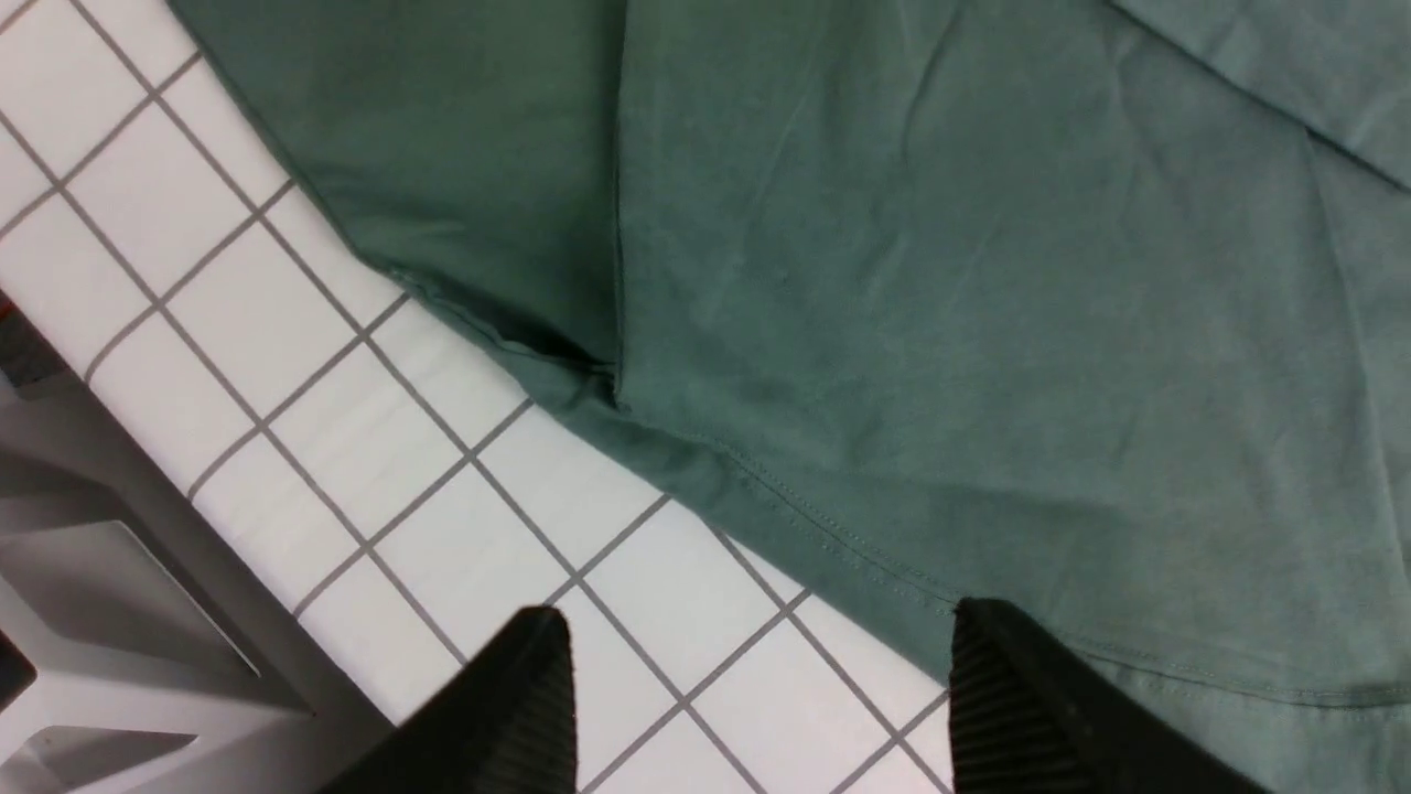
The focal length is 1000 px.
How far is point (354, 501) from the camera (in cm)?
30.2
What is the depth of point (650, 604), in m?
0.29
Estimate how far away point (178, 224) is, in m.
0.31
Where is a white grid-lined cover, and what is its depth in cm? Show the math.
Pixel: (331, 440)
Edge pixels: (288, 606), (497, 369)
Size in the image = sqrt((497 - 288)^2 + (606 - 369)^2) = 316 px
Actual size: about 9.6 cm
Distance from the camera = focal length * actual size / size in the image = 1000 * 9.6 / 316 = 30.4 cm
